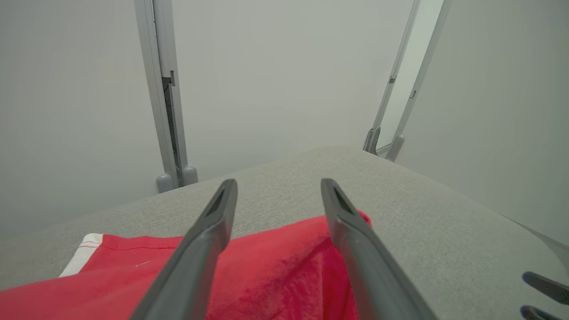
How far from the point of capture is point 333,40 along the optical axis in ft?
2.321

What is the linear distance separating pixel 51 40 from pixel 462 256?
72.2 cm

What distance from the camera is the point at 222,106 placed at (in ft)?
1.966

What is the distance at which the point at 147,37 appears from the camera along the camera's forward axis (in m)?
0.404

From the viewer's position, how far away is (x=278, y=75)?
0.656 meters

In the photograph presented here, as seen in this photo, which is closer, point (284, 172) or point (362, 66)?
point (284, 172)

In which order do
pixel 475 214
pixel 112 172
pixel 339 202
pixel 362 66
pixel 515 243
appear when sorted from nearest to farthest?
pixel 339 202, pixel 515 243, pixel 475 214, pixel 112 172, pixel 362 66

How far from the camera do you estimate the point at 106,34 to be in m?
0.380

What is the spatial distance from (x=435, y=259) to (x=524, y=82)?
0.723 metres

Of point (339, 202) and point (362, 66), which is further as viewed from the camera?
point (362, 66)

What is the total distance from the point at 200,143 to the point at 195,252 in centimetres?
58.1

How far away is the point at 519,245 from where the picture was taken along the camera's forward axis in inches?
13.49

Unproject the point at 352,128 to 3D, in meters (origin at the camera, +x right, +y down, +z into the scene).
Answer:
(0.320, -0.122, 1.007)

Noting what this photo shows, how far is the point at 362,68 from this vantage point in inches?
33.28

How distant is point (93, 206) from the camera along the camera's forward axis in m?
0.489

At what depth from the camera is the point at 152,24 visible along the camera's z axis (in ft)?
1.329

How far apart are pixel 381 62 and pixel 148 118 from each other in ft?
2.835

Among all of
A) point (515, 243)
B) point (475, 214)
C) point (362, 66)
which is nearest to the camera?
point (515, 243)

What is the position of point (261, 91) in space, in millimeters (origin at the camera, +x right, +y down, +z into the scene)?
(-61, -188, 646)

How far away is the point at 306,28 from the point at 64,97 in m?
0.589

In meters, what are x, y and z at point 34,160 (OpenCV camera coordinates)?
(-0.464, 0.009, 0.389)

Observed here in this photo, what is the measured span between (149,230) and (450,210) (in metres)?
0.505
